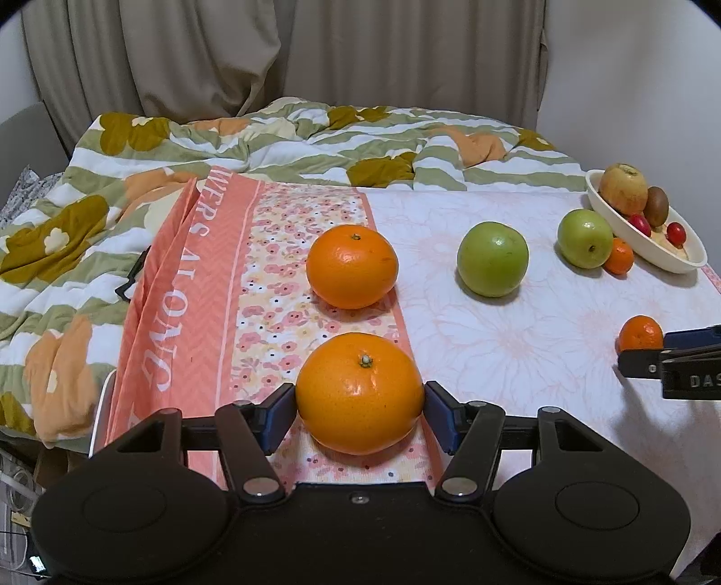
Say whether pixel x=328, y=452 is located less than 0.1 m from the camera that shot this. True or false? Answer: False
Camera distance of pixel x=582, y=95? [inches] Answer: That's 33.5 in.
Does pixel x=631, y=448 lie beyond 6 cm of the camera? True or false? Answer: True
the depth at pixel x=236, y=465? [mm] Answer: Depth: 70 mm.
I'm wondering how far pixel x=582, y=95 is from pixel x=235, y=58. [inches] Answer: Close to 50.4 in.
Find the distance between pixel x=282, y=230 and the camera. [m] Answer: Around 0.278 m.
